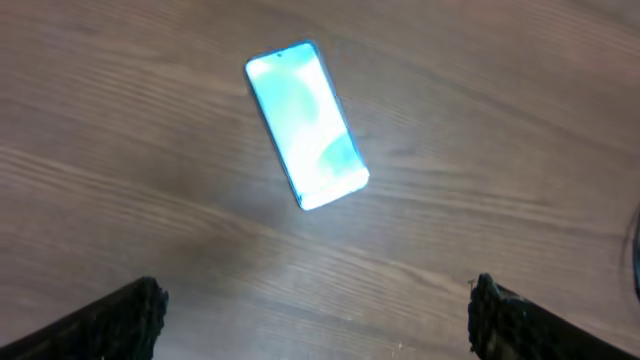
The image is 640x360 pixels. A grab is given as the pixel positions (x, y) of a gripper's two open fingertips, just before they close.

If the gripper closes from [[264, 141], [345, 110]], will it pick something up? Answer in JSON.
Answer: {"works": true}

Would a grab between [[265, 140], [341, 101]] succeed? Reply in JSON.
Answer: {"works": true}

